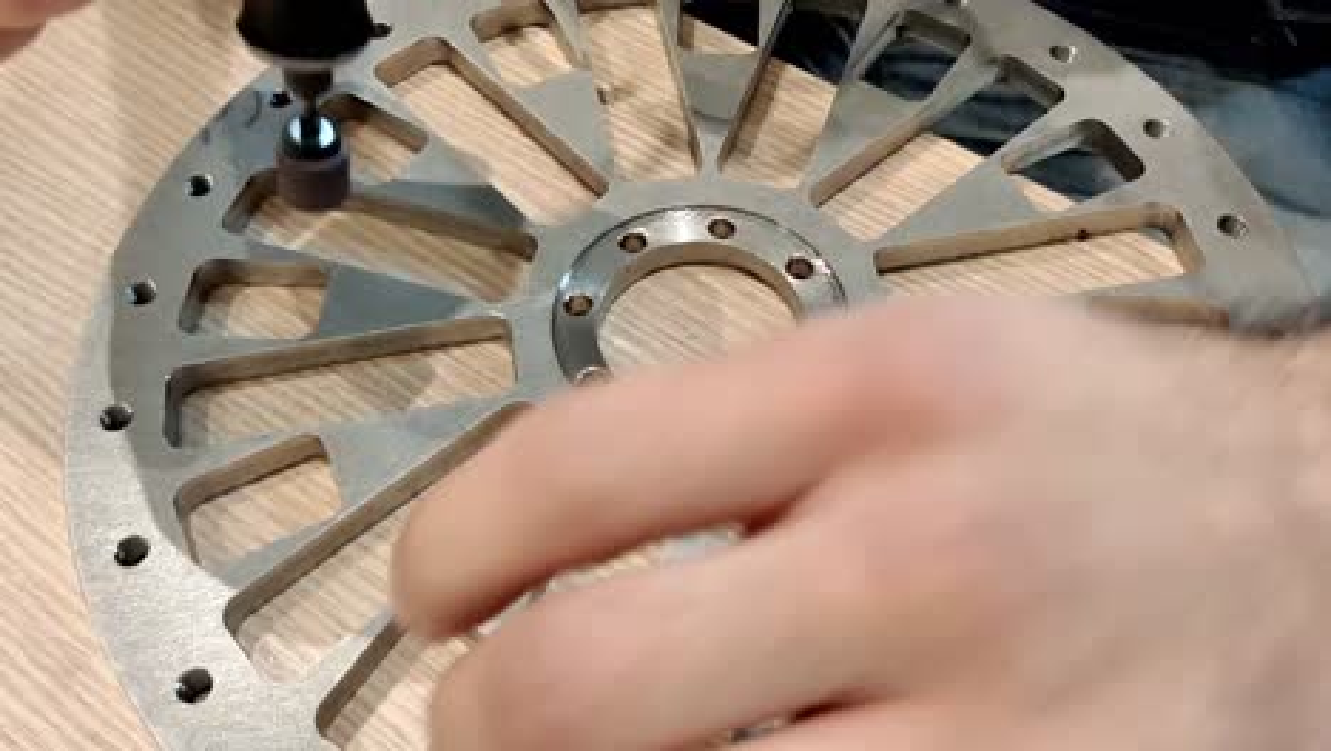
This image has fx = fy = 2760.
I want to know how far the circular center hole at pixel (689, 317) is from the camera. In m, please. 0.539 meters.
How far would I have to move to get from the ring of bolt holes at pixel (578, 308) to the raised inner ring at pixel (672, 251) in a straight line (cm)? 2.5 centimeters.
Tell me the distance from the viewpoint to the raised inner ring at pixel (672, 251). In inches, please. 21.4 inches.
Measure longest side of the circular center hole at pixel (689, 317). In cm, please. 3.6 centimeters.
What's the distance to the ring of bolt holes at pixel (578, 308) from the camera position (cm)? 52.9 centimeters.
